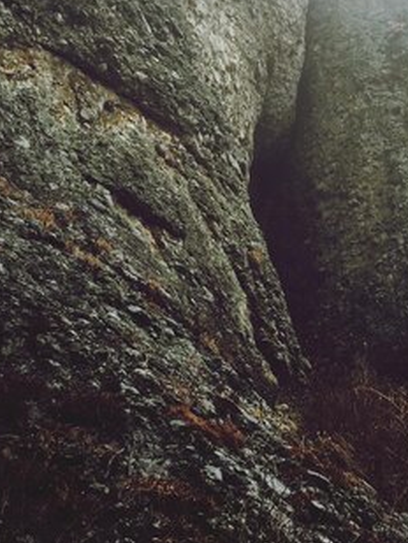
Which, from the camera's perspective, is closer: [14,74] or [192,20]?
[14,74]

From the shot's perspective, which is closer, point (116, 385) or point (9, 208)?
point (116, 385)

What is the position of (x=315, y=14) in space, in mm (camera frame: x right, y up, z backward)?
(2548, 5864, -14682)

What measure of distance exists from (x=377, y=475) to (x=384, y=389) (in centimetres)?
248

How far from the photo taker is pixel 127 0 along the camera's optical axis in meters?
9.00

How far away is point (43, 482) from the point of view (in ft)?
11.8

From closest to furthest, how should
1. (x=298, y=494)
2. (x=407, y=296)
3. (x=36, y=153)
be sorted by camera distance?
(x=298, y=494) → (x=36, y=153) → (x=407, y=296)

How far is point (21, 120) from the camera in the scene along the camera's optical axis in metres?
6.61

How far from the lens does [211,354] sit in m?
5.89

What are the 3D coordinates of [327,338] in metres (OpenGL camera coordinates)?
(1.71, -0.91, -9.15)

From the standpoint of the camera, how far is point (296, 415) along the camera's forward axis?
6.60 m

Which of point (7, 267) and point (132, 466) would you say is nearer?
point (132, 466)

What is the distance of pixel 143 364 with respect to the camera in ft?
15.9

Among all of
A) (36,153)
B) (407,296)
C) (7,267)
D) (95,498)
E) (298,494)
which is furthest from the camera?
(407,296)

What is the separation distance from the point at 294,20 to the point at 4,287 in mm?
10602

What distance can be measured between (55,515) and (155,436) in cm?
91

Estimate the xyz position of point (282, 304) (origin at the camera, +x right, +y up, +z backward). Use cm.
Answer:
(98, -41, -827)

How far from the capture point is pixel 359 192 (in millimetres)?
10831

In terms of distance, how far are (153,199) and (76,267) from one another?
192cm

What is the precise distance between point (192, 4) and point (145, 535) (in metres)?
8.74

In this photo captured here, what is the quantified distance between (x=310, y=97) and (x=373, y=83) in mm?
1295

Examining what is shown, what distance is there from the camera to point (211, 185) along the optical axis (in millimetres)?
8386

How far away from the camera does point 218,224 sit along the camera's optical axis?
26.3ft
